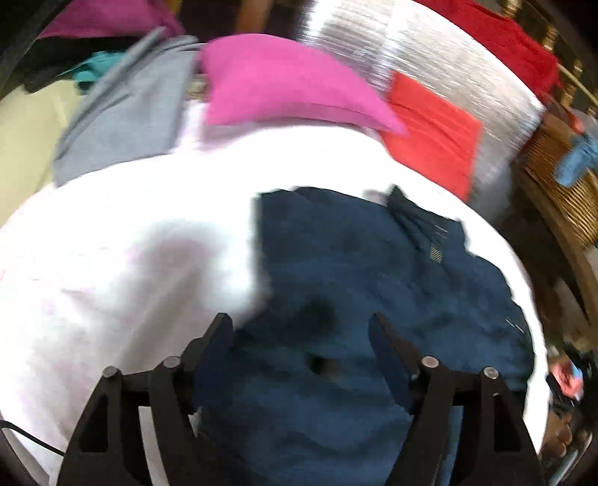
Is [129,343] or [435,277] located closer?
[129,343]

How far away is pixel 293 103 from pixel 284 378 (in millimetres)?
362

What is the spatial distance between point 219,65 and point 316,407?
48.8 centimetres

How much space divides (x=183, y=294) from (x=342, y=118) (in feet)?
1.32

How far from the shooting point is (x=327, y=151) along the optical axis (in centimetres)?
41.9

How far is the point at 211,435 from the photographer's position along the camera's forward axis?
0.12m

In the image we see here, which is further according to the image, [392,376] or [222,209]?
[222,209]

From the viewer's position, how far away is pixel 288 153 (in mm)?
412

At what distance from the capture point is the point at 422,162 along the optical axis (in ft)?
1.99

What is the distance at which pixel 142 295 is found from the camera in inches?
7.12

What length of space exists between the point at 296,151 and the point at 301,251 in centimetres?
28.7

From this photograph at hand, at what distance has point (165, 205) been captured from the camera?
9.90 inches

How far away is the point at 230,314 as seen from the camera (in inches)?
7.84

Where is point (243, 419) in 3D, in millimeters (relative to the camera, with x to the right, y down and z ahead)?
(-40, 121, 136)

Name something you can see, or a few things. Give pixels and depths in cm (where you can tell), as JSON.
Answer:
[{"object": "red cloth", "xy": [504, 34]}, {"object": "white sheet", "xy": [130, 243], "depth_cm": 20.5}, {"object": "folded pink garment", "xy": [283, 82], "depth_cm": 28.2}, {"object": "dark navy garment", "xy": [354, 261], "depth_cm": 20.9}, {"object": "wicker basket", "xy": [576, 208]}]

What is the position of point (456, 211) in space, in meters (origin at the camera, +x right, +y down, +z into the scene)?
(0.448, -0.127, 0.527)

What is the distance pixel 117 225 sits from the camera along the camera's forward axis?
21.7cm

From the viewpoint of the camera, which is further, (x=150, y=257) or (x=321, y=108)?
(x=321, y=108)
